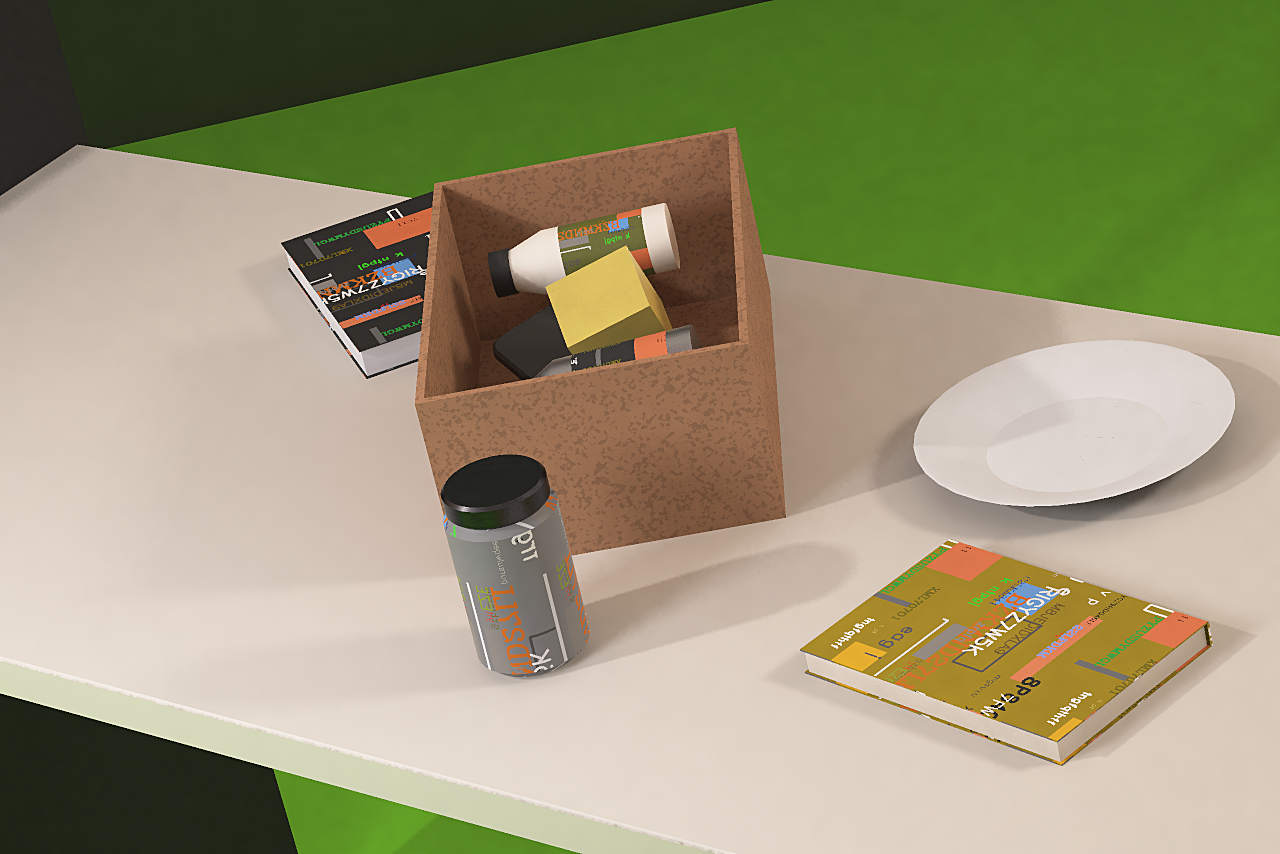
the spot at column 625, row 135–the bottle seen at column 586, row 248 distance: 7 feet
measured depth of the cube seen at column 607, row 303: 8 feet
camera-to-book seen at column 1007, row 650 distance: 8 feet
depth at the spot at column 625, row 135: 16 feet
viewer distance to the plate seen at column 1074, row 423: 8 feet
